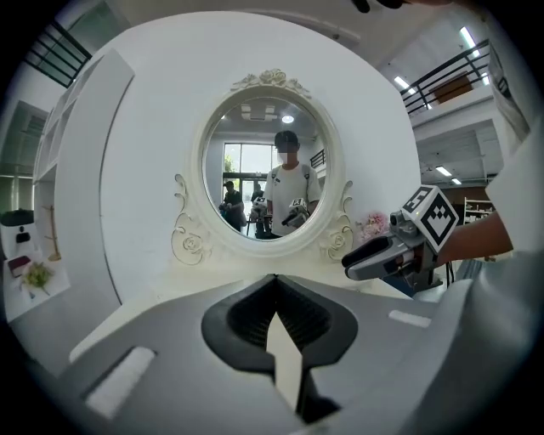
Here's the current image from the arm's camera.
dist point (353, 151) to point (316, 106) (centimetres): 22.7
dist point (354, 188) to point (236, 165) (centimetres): 44.5
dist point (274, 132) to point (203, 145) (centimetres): 25.4
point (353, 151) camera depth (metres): 0.435
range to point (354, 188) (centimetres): 44.6
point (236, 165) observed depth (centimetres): 41.3
